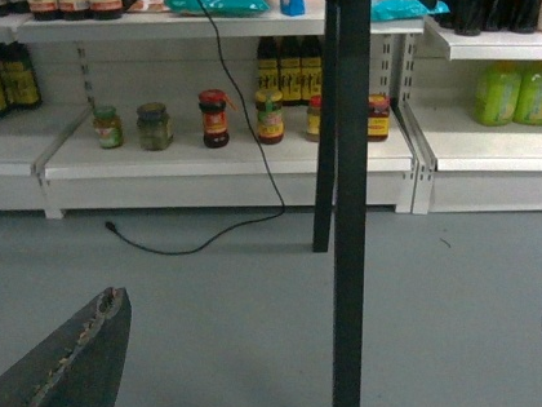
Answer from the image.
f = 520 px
Query: Range to pixel (505,138) (metres)?
Result: Relative to the camera, pixel (505,138) sits at a depth of 1.30 m.
Query: Range to pixel (191,158) (metres)?
Result: Relative to the camera, pixel (191,158) sits at a depth of 1.28 m.
Query: Range to pixel (94,237) (metres)?
Result: Relative to the camera, pixel (94,237) sits at a depth of 1.30 m.
Query: Range to pixel (478,146) (metres)?
Result: Relative to the camera, pixel (478,146) sits at a depth of 1.27 m.
Query: Range to pixel (57,212) (metres)?
Result: Relative to the camera, pixel (57,212) sits at a depth of 1.36 m.
Query: Range to pixel (381,123) (metres)?
Result: Relative to the camera, pixel (381,123) sits at a depth of 1.27 m.
